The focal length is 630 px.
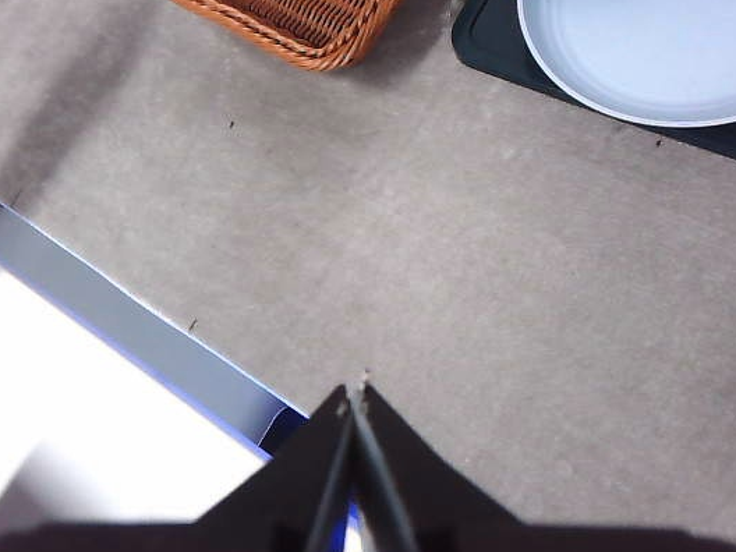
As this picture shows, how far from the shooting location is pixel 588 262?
377 mm

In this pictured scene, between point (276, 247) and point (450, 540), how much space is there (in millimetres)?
399

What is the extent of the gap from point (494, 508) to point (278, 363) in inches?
13.91

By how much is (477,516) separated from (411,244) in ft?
1.118

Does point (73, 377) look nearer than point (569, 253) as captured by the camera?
No

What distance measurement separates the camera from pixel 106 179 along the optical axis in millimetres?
517

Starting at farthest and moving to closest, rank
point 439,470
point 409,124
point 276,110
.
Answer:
point 276,110 → point 409,124 → point 439,470

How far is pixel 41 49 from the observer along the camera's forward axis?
58.0 centimetres

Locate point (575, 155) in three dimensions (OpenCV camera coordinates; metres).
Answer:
(0.129, -0.075, 0.397)

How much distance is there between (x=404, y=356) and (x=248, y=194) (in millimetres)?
173

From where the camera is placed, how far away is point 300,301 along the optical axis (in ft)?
1.421

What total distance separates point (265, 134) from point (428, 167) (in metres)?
0.134

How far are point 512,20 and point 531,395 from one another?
0.820 ft

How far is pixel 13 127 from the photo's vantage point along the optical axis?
22.34 inches

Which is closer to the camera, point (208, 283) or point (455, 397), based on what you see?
point (455, 397)

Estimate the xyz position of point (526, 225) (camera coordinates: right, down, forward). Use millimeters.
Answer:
(99, -32, 395)

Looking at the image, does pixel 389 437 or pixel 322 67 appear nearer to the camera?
pixel 389 437

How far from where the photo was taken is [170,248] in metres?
0.479

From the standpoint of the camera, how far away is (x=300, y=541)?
0.235ft

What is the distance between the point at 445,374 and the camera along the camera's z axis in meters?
0.388

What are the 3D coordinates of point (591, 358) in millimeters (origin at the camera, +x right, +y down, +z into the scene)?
(128, 48, 364)

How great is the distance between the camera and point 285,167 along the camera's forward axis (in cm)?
46.4

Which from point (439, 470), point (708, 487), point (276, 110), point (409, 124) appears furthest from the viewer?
point (276, 110)
